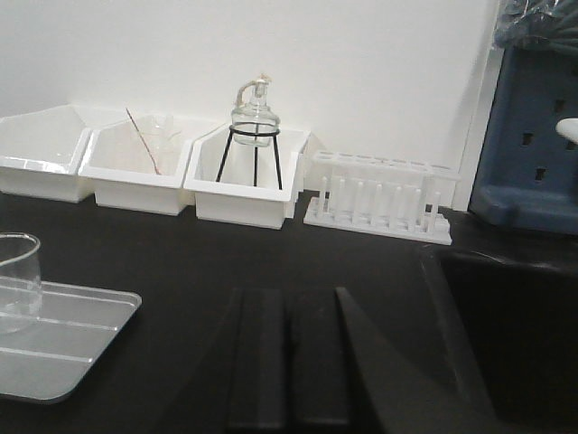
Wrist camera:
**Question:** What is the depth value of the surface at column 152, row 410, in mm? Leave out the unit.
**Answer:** 327

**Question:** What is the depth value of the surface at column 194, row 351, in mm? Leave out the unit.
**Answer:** 391

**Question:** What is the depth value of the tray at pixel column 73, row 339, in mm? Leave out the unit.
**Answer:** 383

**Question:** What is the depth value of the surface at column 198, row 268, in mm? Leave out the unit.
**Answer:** 531

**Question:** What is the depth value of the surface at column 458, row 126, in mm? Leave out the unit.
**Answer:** 774

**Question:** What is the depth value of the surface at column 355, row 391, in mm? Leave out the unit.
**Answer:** 76

